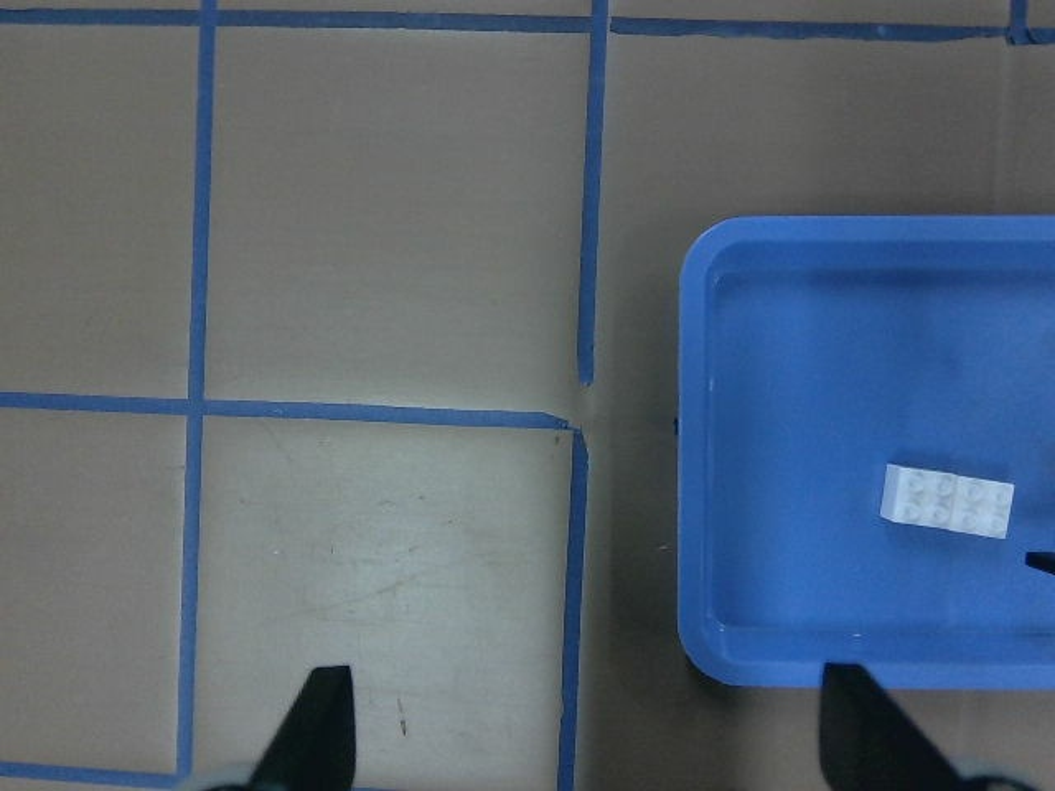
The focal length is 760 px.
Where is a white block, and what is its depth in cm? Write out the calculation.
Position in the image: (928, 498)
Opposite edges: (942, 527), (951, 474)
Apparent size = √((951 − 942)² + (527 − 474)²) = 54 px
True size ≈ 3.1 cm
Depth = focal length × true size ÷ apparent size = 760 × 3.1 ÷ 54 = 43.6 cm
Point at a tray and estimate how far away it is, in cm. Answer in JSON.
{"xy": [851, 345], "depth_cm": 45.7}
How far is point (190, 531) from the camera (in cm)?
48.2
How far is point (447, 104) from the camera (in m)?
0.47
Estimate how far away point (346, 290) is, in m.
0.47
